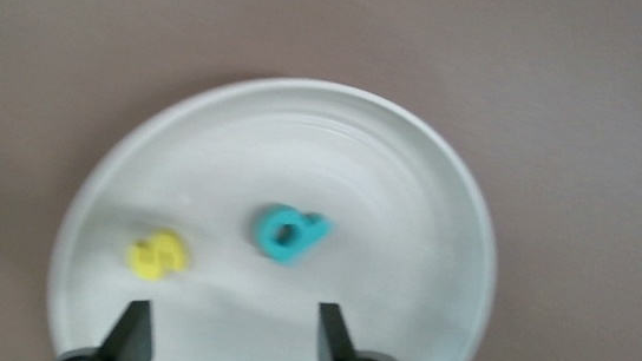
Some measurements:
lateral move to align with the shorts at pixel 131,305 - shorts not found
beige plate (x, y) - 440,183
